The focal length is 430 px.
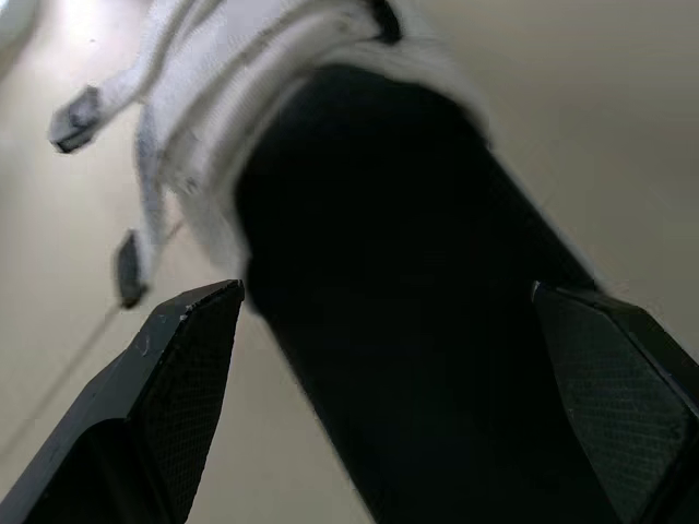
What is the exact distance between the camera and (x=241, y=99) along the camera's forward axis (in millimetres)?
102

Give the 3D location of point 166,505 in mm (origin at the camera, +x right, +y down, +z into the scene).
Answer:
(-27, 36, 63)

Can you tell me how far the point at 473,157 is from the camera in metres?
0.111

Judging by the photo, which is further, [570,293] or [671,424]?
[570,293]

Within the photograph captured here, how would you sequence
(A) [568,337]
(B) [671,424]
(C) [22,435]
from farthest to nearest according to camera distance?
(C) [22,435] > (A) [568,337] > (B) [671,424]

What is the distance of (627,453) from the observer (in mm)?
67

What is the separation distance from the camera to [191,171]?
106 mm

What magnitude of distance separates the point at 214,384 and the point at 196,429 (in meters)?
0.010

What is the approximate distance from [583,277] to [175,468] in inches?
3.77

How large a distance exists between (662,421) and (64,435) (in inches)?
3.19

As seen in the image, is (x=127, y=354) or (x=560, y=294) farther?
(x=560, y=294)

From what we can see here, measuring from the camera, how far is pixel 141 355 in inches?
2.53

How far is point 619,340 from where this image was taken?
7.0cm

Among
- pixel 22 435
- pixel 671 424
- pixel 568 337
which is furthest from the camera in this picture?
pixel 22 435

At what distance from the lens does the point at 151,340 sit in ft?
0.220

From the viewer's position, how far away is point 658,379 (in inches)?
2.39

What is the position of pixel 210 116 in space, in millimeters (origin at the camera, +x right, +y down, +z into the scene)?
(-33, -34, 102)

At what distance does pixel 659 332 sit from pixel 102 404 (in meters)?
0.085

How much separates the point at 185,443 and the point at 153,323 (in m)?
0.020

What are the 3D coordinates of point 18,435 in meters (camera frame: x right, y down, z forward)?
(-0.157, 0.083, 0.200)

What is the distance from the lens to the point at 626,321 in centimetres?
7.2

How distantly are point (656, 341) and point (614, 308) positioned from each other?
0.40 inches

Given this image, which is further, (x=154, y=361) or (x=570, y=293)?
(x=570, y=293)
